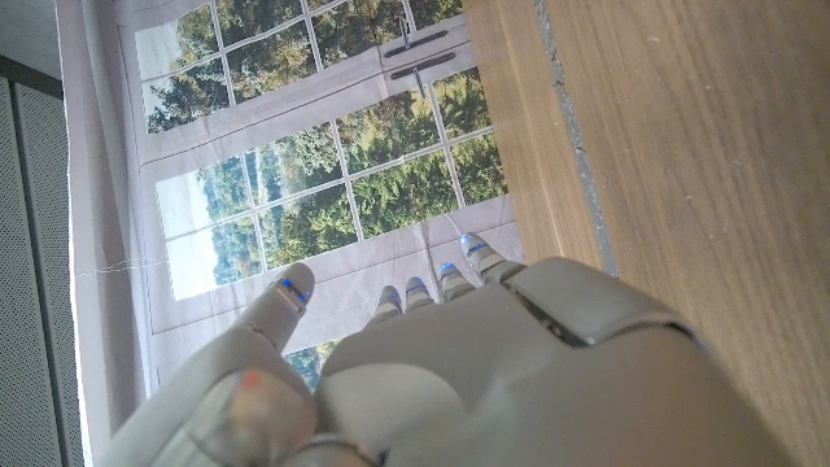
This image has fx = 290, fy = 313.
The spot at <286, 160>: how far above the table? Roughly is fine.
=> 39 cm
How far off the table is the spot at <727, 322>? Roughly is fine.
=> 0 cm
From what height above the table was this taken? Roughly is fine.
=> 14 cm
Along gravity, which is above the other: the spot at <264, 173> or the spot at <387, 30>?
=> The spot at <264, 173>
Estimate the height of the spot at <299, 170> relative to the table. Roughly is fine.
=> 37 cm
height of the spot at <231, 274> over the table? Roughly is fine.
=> 54 cm
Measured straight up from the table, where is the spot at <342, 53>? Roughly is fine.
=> 24 cm
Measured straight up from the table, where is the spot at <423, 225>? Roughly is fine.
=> 16 cm
